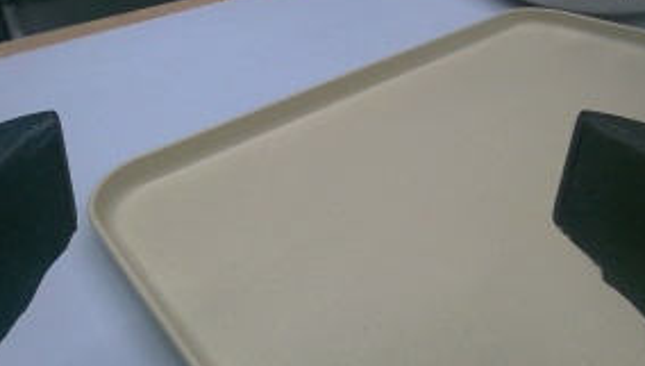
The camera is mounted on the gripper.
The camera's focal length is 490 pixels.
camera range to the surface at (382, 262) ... 20 centimeters.
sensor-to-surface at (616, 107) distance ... 30 centimeters.
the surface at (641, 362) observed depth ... 17 centimeters.
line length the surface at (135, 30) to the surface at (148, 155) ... 23 centimeters.
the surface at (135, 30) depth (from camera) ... 41 centimeters.
